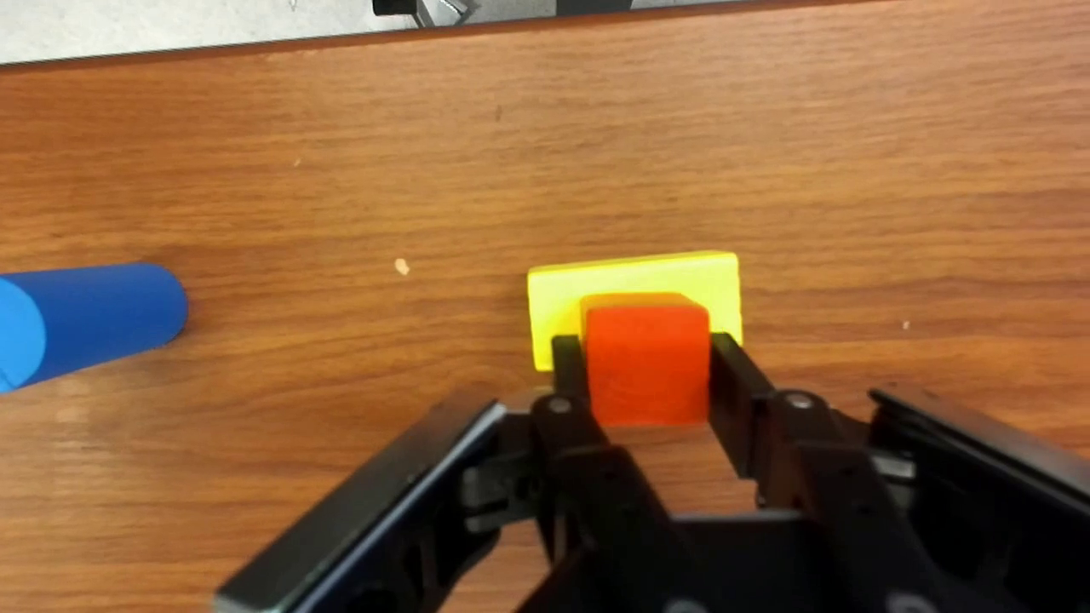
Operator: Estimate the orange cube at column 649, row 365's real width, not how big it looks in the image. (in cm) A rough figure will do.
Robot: Probably around 3 centimeters.
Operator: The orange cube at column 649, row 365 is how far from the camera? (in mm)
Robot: Somewhere near 157 millimeters.
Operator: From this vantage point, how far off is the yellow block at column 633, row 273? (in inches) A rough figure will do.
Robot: Maybe 7 inches.
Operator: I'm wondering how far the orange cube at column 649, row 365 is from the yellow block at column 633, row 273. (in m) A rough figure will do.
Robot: Close to 0.03 meters.
